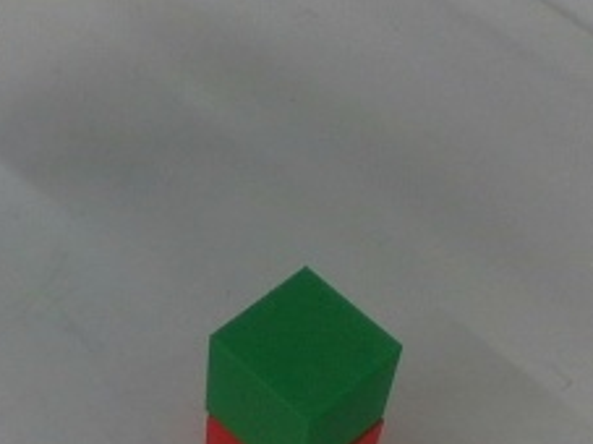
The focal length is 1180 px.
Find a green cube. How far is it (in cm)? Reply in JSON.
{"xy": [301, 366], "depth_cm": 41.1}
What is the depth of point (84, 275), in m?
0.559
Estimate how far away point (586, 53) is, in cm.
66.5
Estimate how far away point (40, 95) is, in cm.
62.5
